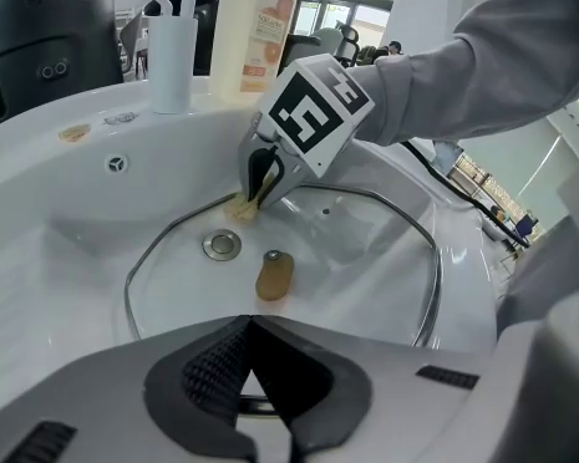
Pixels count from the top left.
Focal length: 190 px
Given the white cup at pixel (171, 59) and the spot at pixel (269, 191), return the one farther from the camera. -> spot at pixel (269, 191)
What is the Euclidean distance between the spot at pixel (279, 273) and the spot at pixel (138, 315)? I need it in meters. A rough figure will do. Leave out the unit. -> 0.16
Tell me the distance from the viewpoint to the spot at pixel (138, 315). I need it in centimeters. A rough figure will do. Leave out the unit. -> 15
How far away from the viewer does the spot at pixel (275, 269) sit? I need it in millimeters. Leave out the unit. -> 202
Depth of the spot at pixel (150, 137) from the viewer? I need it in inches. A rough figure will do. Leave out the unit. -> 6
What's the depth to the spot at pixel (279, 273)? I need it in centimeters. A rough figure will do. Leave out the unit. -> 21
